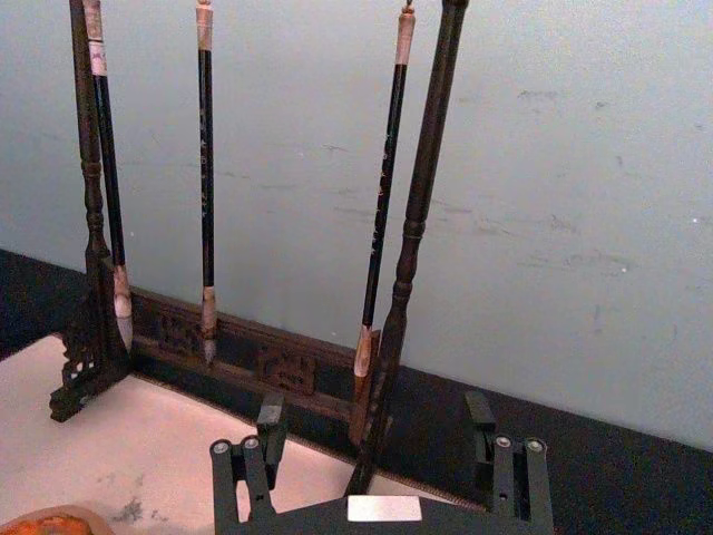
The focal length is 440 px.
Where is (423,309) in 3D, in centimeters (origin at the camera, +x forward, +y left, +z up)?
(45.5, -7.2, -4.3)

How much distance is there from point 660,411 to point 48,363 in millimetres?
581

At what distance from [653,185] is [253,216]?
0.379 meters

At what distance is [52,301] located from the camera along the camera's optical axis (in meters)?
0.525

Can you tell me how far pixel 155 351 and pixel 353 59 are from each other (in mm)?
307

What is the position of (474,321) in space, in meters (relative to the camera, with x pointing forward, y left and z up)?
(0.441, -0.120, -0.054)

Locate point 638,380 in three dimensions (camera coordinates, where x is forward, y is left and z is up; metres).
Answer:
(0.405, -0.265, -0.105)

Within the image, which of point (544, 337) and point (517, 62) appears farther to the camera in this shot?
point (544, 337)

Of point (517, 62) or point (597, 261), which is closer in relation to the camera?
point (517, 62)

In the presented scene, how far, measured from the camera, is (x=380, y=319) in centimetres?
47.6

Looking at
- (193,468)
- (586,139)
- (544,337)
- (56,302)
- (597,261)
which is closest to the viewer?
(193,468)

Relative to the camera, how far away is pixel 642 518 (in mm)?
326

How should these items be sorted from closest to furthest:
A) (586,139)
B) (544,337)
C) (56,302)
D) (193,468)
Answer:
(193,468)
(586,139)
(544,337)
(56,302)

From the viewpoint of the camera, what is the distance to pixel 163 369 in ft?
1.383

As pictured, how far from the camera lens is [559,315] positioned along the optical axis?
0.410 meters

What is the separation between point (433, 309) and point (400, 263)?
19.3 cm

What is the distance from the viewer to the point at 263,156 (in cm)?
45.9

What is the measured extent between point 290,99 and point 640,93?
29.8 centimetres

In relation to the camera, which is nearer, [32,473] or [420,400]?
[32,473]

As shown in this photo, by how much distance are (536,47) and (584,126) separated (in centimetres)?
7.4

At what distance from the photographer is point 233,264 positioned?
52.2 cm

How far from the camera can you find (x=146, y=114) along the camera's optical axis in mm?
491

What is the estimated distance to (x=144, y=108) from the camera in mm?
490
